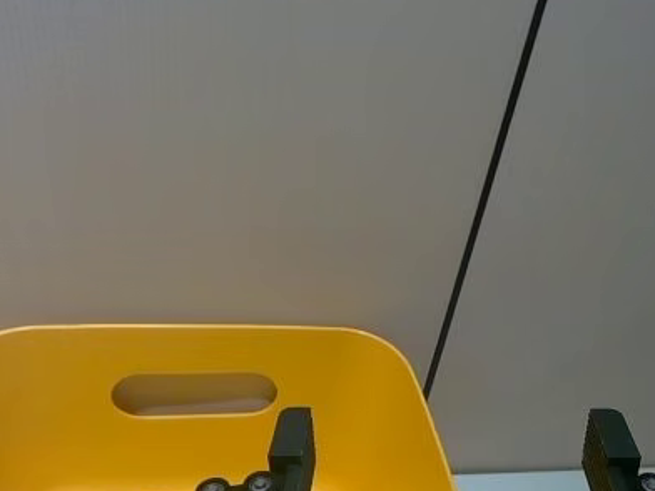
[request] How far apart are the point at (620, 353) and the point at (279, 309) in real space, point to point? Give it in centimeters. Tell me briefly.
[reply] The point at (279, 309) lies at a distance from the point at (620, 353) of about 19.7 centimeters.
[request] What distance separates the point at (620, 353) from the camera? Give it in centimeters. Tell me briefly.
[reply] The range from the camera to the point at (620, 353) is 35.7 centimeters.
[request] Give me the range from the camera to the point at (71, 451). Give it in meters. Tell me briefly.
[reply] The point at (71, 451) is at a depth of 0.345 meters.
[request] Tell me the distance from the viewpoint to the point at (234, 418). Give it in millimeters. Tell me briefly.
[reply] The point at (234, 418) lies at roughly 349 millimeters from the camera.
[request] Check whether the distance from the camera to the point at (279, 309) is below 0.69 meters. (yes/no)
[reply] yes
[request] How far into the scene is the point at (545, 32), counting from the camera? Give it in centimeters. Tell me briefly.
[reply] From the lens, the point at (545, 32) is about 25.1 centimeters away.
